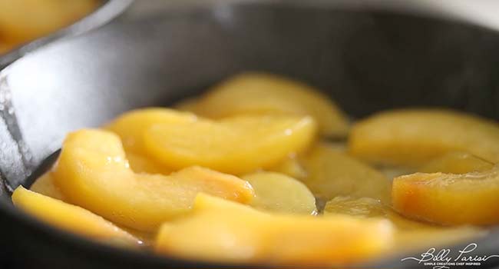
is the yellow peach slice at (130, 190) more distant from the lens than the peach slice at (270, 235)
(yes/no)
Yes.
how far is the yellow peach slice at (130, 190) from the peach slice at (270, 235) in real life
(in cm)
The vector from the peach slice at (270, 235) to the yellow peach slice at (130, 190) has a length of 6.6 cm.
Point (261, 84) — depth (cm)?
Relative to the camera, point (261, 84) sits at a depth of 41.9 cm.
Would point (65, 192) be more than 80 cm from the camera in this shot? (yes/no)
No.
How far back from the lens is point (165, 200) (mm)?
Relative to the camera, point (165, 200) sits at a depth of 316 mm.
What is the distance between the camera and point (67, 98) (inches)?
The estimated depth of point (67, 98) from the camera is 15.0 in.
